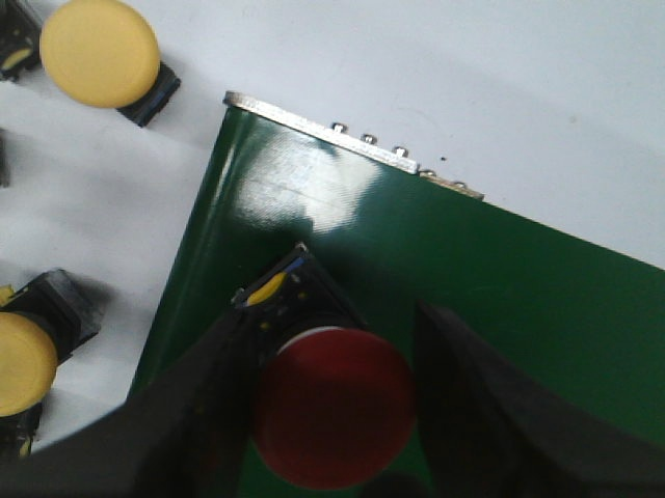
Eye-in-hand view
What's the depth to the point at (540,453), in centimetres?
6.5 centimetres.
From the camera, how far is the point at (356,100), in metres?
0.271 metres.
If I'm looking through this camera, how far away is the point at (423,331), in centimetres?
About 12.2 centimetres.
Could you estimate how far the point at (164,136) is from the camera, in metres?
That's 0.253 metres.
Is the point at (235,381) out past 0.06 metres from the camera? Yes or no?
Yes.
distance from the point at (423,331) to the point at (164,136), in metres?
Roughly 0.182 metres in a straight line.
